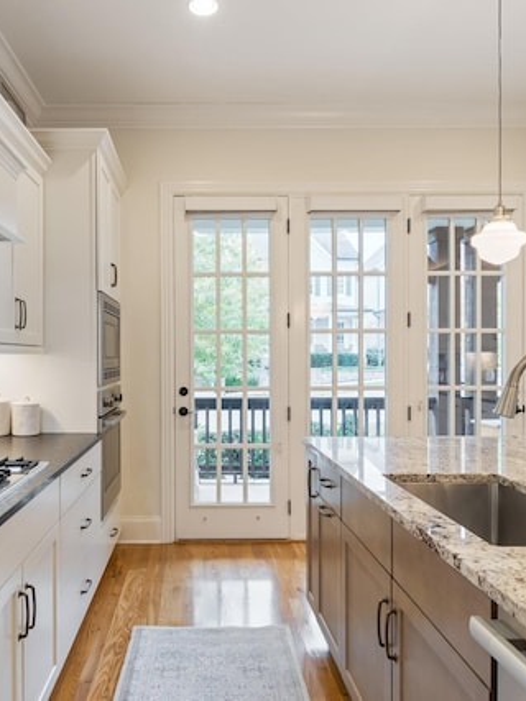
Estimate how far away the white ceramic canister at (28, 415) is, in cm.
281.4
